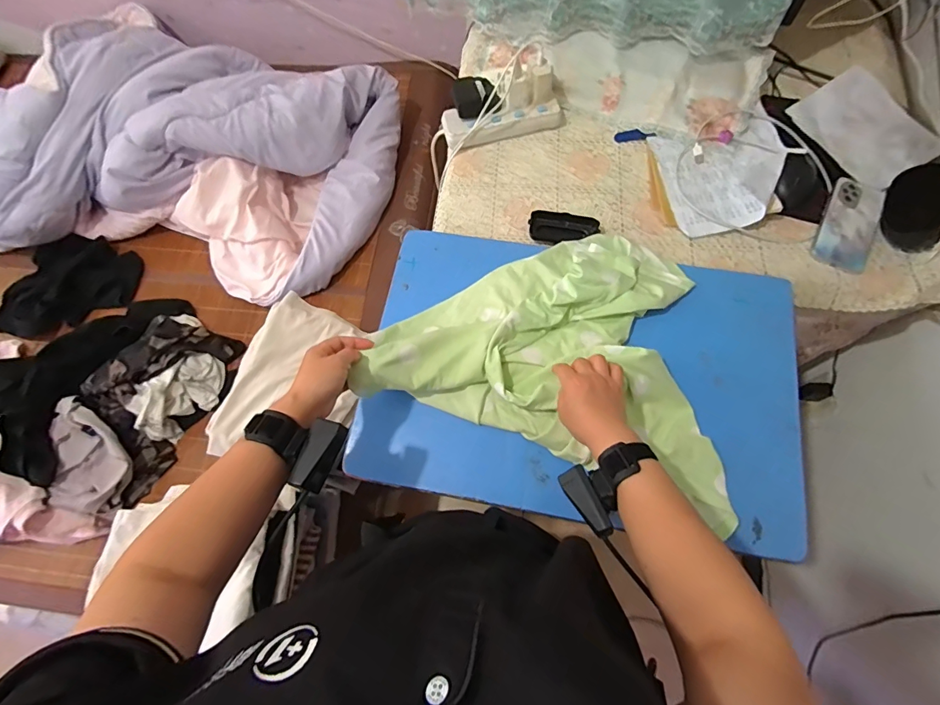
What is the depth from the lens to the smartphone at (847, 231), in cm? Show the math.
Edge pixels: (864, 184), (832, 267)
True span across the line of sight ≈ 14.0 cm
Span in pixels = √((864 - 832)² + (267 - 184)²) = 89 px
Focal length ≈ 430 px
Distance from the camera = focal length · true span / span in pixels = 430 · 14.0 / 89 = 67.6 cm
